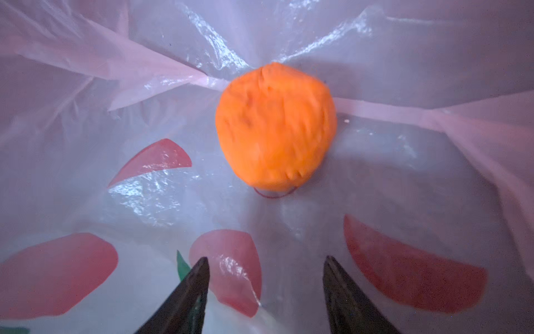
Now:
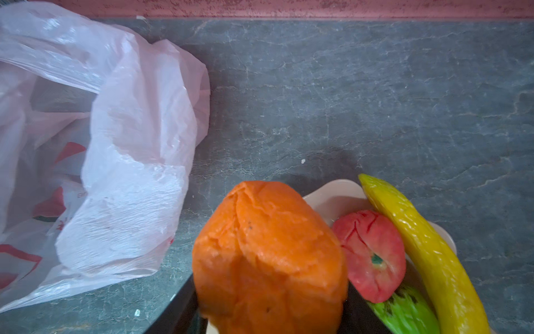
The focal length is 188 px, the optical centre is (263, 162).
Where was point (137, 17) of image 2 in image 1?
out of view
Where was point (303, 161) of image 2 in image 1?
out of view
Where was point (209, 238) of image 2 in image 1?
moved
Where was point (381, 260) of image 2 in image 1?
out of view
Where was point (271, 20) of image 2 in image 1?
out of view
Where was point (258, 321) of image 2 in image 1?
moved
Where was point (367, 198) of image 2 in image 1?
out of view
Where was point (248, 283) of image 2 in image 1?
moved
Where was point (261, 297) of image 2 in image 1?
moved
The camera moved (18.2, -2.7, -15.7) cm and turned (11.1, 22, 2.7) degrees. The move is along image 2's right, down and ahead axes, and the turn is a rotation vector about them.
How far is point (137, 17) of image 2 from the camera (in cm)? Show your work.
Same point in image 1: out of view, so can't triangulate
Depth: about 42.2 cm
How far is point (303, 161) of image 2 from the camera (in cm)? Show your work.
Same point in image 1: out of view, so can't triangulate
Depth: about 27.9 cm
